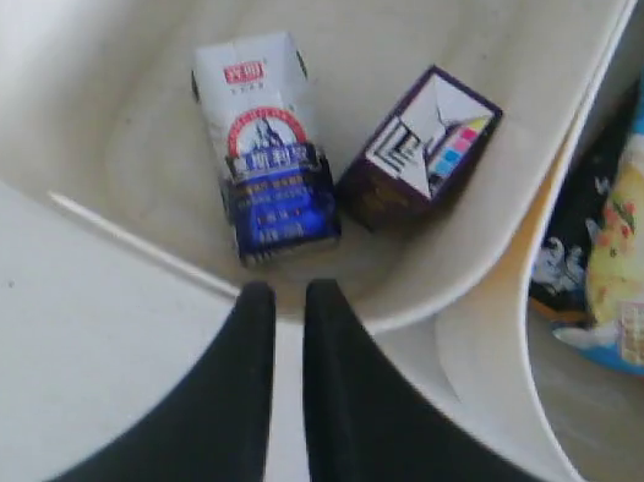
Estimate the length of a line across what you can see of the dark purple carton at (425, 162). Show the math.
Real span ≈ 3.9 cm
Edge pixels: (378, 126), (459, 188)
Span in the image = √((459 − 378)² + (188 − 126)²) = 102 px
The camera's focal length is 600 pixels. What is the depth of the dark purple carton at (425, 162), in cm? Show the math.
Distance = focal length × real span ÷ span in the image = 600 × 3.9 ÷ 102 = 22.9 cm
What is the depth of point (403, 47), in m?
0.321
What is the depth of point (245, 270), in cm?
28.8
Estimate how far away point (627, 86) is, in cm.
28.0
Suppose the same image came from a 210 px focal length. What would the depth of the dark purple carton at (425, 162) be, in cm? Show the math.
Distance = focal length × real span ÷ span in the image = 210 × 3.9 ÷ 102 = 8.0 cm
